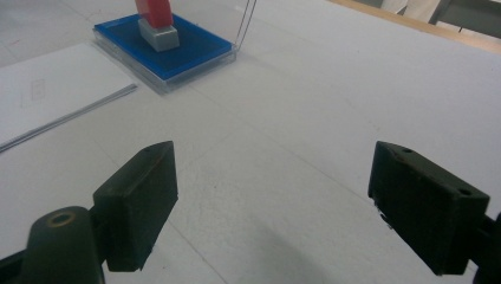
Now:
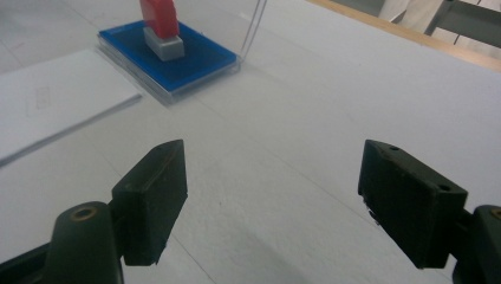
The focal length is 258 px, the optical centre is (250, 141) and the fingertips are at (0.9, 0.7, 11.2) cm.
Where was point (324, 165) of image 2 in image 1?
[324, 149]
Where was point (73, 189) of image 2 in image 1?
[68, 177]
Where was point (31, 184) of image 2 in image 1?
[24, 172]
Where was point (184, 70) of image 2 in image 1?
[179, 59]
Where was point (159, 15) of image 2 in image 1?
[152, 6]
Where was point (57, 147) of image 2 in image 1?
[51, 136]
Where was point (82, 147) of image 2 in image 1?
[76, 136]
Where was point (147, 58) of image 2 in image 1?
[142, 49]
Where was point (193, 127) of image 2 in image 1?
[188, 114]
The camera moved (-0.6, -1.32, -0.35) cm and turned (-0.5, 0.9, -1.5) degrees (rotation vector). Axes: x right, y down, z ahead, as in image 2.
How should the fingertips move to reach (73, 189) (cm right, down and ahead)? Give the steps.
Same point in image 1: (68, 177)
Lens distortion: small
With the camera's turn undone = (68, 177) rotated by (0.5, -0.9, 1.5) degrees = (61, 170)
Disparity in y = 170 - 189 = -19 px
Pixels from centre = 170 - 141 = 29 px
Depth = (focal length · move down - pixels from centre · move ahead) / disparity = (258 · (-1.32) - 29 · (-0.35)) / (-19) = (-340.56 - (-10.15)) / (-19) = -330.41 / (-19) = 17.4 cm
Right of the camera = (x - centre x) · depth / focal length = (73 - 250) · 17.4 / 258 = -11.9 cm
Down from the camera = (y - centre y) · depth / focal length = (189 - 141) · 17.4 / 258 = 3.2 cm
From the fingertips = (right, down, depth) - fingertips = (-11.9, 3.2, 17.4) - (0.9, 0.7, 11.2) = (-12.8, 2.5, 6.2) cm
Is that point where the fingertips would close? no
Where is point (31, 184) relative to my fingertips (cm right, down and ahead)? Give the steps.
Same point in image 1: (24, 172)
Lens distortion: small
With the camera's turn undone = (24, 172) rotated by (0.5, -0.9, 1.5) degrees = (16, 164)
Disparity in y = 164 - 184 = -20 px
Pixels from centre = 164 - 141 = 23 px
Depth = (focal length · move down - pixels from centre · move ahead) / disparity = (258 · (-1.32) - 23 · (-0.35)) / (-20) = (-340.56 - (-8.05)) / (-20) = -332.51 / (-20) = 16.6 cm
Right of the camera = (x - centre x) · depth / focal length = (31 - 250) · 16.6 / 258 = -14.1 cm
Down from the camera = (y - centre y) · depth / focal length = (184 - 141) · 16.6 / 258 = 2.8 cm
From the fingertips = (right, down, depth) - fingertips = (-14.1, 2.8, 16.6) - (0.9, 0.7, 11.2) = (-15.0, 2.1, 5.4) cm
Is that point where the fingertips would close? no
